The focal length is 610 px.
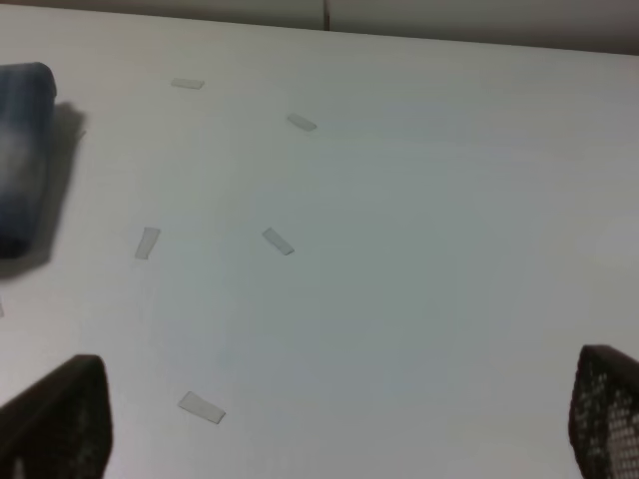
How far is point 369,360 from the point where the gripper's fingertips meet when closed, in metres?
0.301

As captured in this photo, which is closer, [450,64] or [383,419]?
[383,419]

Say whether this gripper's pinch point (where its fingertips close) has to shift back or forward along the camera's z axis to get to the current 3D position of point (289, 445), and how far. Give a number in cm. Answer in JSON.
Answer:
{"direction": "forward", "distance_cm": 25.9}

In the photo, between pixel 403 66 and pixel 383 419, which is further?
pixel 403 66

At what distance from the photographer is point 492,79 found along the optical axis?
61.3 centimetres

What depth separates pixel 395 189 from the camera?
0.518 m

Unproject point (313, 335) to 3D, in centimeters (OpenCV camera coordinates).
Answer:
(-0.6, 6.8, 42.8)

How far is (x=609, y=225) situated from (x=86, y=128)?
465 mm

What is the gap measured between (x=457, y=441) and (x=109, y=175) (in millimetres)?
358

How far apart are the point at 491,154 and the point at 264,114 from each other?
214mm

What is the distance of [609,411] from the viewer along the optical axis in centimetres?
11.5

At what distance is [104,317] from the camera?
440 millimetres

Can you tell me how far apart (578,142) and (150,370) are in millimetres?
414

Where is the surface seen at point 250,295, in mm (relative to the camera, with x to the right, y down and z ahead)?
(-53, 42, 450)

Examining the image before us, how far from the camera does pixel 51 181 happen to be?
1.730 ft

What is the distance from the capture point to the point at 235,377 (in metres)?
0.408

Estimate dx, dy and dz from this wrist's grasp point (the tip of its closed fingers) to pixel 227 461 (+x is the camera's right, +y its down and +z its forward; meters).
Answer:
(-0.060, 0.105, 0.253)

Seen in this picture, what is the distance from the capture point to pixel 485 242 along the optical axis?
1.574 ft

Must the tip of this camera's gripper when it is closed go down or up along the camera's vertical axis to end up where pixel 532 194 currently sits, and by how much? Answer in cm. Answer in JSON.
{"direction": "up", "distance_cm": 6.8}

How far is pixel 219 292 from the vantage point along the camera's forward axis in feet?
1.484

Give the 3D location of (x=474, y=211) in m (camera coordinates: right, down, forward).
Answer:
(0.126, -0.024, 0.501)

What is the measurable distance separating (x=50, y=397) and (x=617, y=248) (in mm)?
464

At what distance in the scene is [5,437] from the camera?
0.288ft

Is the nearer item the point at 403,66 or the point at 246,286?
the point at 246,286

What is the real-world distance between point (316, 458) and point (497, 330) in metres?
0.155
